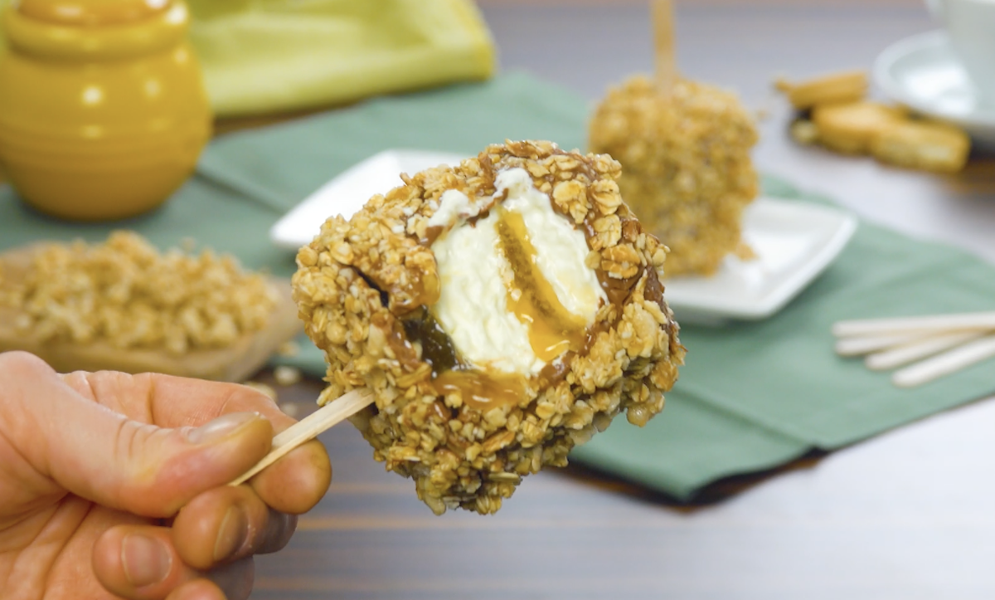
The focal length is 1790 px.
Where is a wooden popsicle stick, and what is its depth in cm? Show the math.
Pixel: (310, 429)
Endpoints: (229, 484), (368, 391)
Size in the image = sqrt((368 - 229)**2 + (484 - 391)**2) = 167 px
Real size ~ 4.4 cm
Distance from the camera = focal length * real size / size in the image = 1790 * 4.4 / 167 = 47.2 cm
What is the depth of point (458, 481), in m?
0.47
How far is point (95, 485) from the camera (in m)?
0.49
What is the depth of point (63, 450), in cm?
48.7
